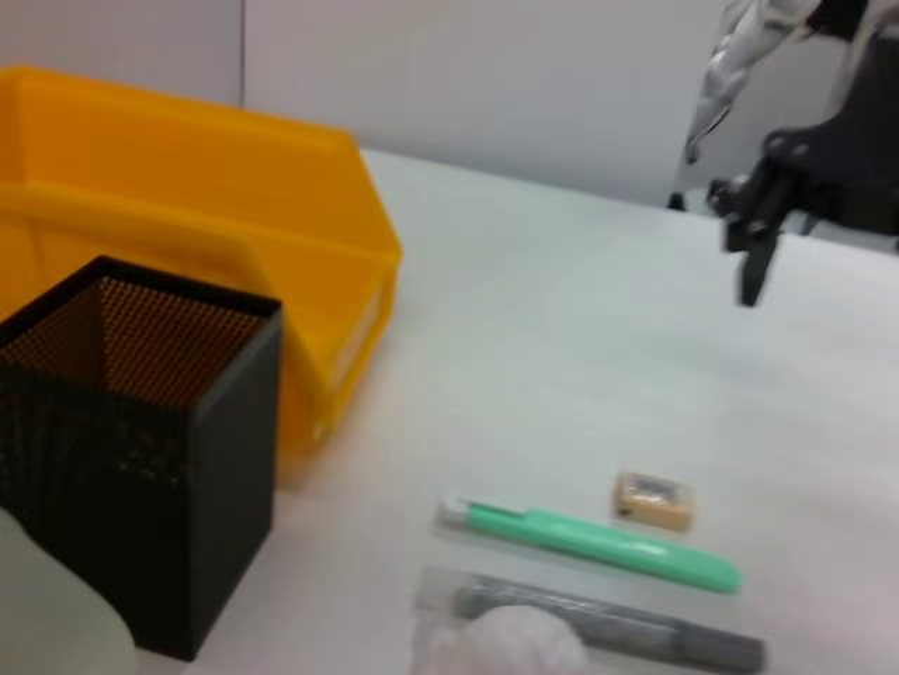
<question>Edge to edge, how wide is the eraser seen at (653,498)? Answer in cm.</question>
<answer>2.3 cm</answer>
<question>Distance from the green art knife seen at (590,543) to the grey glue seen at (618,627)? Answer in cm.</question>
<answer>4.6 cm</answer>
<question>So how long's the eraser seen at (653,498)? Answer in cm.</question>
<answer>3.5 cm</answer>
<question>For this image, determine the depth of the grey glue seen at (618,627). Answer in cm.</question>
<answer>32.2 cm</answer>
